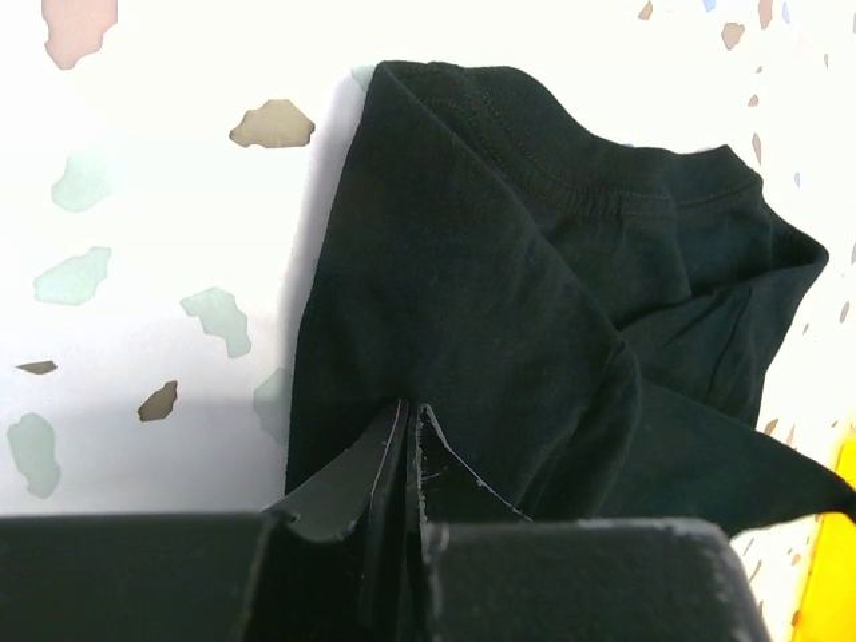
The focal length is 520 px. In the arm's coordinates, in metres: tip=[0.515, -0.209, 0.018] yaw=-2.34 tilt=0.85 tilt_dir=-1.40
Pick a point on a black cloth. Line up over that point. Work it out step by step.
Black cloth: pixel (586, 297)
Spot straight below the gripper: (397, 405)
Offset right in the picture ≈ 0.069 m
Offset up in the picture ≈ 0.028 m
Picture right, in the arm's axes = (cos(yaw), sin(yaw)) = (cos(-2.34), sin(-2.34)) = (-0.696, -0.718)
Picture up, in the arm's axes = (-sin(yaw), cos(yaw)) = (0.718, -0.696)
Move = offset right × picture right + offset up × picture up = 0.069 × (-0.696, -0.718) + 0.028 × (0.718, -0.696) = (-0.028, -0.069) m
New position = tip + move = (0.515, -0.209) + (-0.028, -0.069) = (0.487, -0.278) m
Length of the move = √((-0.028)² + (-0.069)²) = 0.074 m
Lined up already (within 0.02 m)? 0.074 ≥ 0.02, so no
